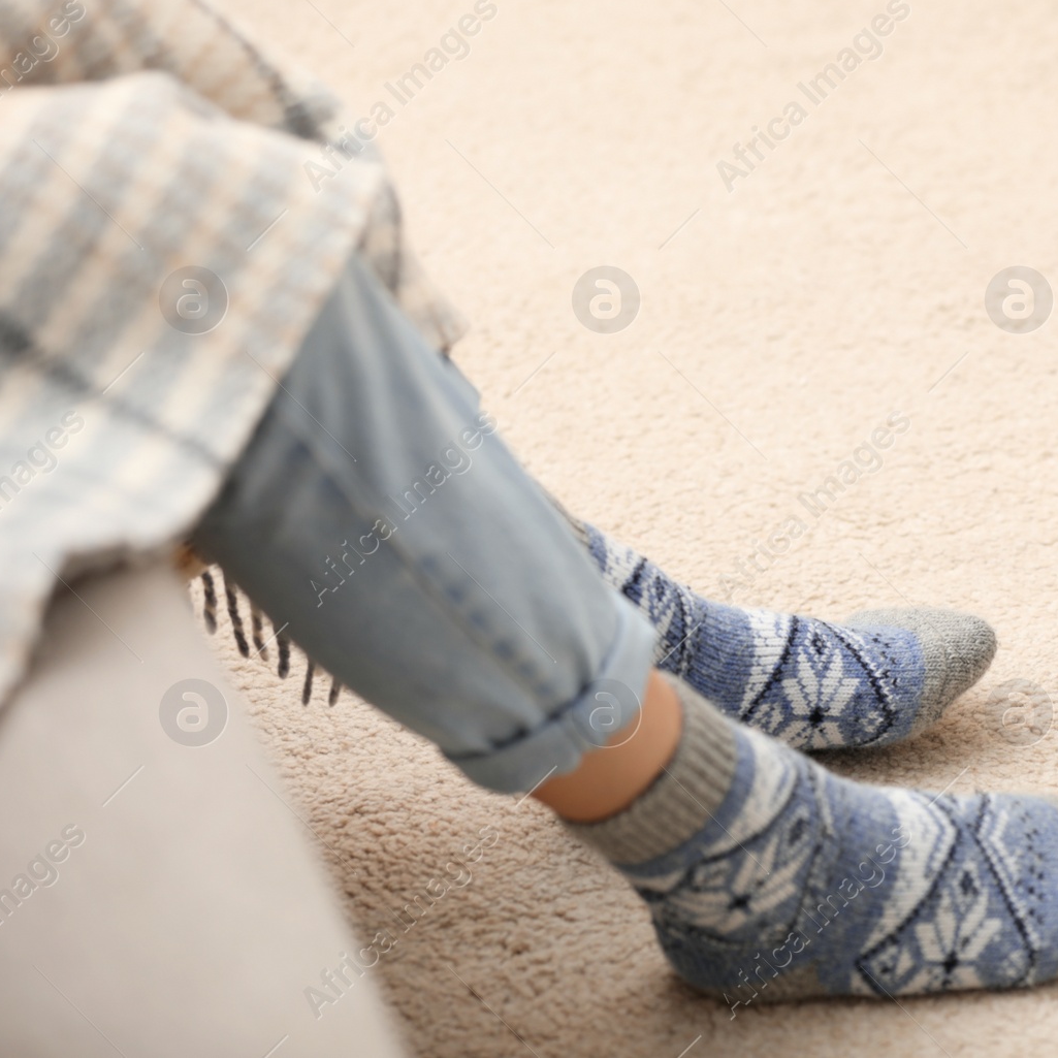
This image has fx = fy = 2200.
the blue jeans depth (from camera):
0.873 m
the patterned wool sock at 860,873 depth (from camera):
1.070 m
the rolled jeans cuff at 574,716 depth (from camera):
0.914 m
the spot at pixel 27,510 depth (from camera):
0.791 m
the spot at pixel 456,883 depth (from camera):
1.210 m
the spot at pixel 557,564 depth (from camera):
0.907 m
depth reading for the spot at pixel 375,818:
1.261 m
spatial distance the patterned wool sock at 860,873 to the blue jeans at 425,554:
0.308 m
